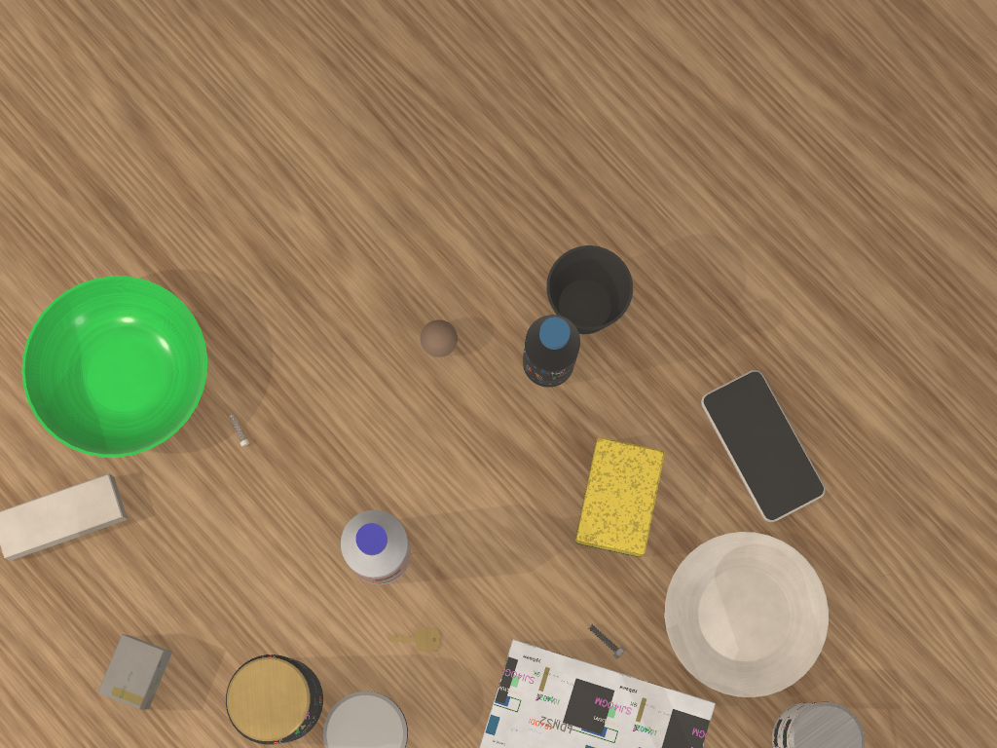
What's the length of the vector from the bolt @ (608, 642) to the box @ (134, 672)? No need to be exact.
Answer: From the bolt @ (608, 642) to the box @ (134, 672) it is 0.5 m.
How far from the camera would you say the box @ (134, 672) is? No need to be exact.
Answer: From the lens, the box @ (134, 672) is about 1.8 m away.
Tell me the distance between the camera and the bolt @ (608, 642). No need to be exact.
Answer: The z-distance from the camera to the bolt @ (608, 642) is 1.8 m.
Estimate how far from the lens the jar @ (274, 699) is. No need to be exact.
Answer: Relative to the camera, the jar @ (274, 699) sits at a depth of 1.7 m.
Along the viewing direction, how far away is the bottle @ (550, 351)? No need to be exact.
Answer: From the lens, the bottle @ (550, 351) is about 1.8 m away.
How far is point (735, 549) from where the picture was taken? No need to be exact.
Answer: The picture puts point (735, 549) at a depth of 1.9 m.
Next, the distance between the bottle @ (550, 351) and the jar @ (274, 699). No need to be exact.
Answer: The distance separating the bottle @ (550, 351) and the jar @ (274, 699) is roughly 0.4 m.
